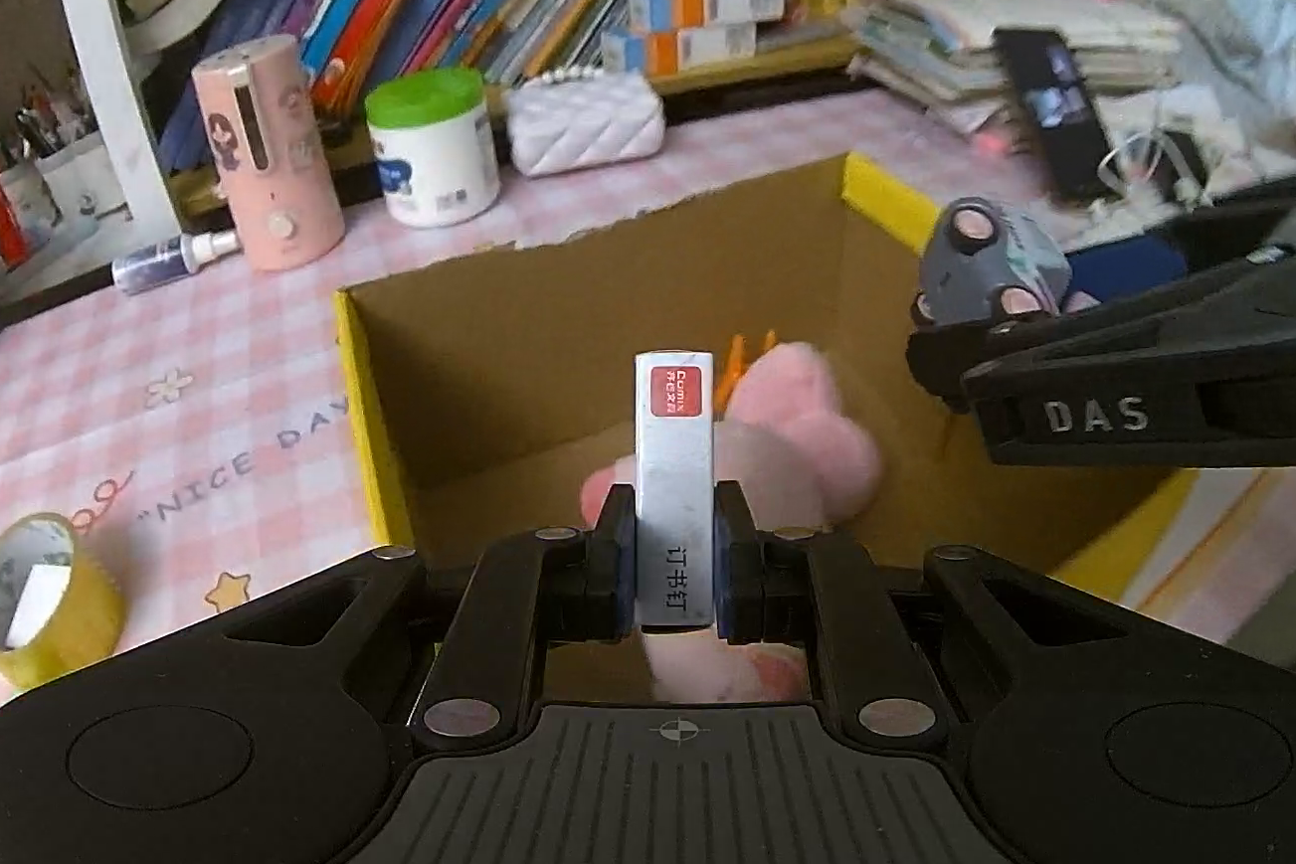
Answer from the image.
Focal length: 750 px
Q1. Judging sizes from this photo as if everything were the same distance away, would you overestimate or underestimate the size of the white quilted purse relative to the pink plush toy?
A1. underestimate

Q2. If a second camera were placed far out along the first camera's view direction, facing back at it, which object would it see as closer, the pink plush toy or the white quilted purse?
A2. the white quilted purse

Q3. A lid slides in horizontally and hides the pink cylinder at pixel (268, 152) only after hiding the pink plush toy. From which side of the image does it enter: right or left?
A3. right

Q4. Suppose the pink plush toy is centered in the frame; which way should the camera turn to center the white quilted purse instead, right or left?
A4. left

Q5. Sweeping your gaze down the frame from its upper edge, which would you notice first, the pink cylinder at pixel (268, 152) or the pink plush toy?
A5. the pink cylinder

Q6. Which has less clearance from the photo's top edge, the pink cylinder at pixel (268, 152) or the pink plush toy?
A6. the pink cylinder

